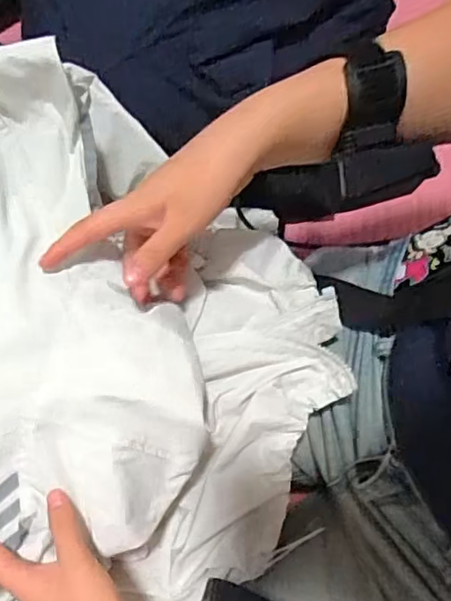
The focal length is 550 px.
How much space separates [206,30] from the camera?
0.50 metres

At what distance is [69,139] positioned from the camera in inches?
17.57

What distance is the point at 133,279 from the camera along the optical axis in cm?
38.9

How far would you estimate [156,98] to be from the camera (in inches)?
19.46

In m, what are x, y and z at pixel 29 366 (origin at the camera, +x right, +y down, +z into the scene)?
(-0.145, 0.050, 0.378)

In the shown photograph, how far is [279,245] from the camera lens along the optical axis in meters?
0.52

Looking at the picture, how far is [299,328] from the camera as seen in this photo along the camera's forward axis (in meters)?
0.45

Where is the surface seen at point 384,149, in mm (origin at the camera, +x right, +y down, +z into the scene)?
(96, -91, 420)

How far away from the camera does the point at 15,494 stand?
0.36m

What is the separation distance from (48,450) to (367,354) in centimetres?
26.1

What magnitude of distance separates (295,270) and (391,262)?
8.1 centimetres

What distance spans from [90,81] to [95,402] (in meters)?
0.27

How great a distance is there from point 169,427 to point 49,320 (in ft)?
0.39

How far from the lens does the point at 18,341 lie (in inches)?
15.17

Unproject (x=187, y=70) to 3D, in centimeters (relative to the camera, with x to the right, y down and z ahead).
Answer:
(-4.1, -17.9, 49.9)

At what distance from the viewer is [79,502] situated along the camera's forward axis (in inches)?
14.36
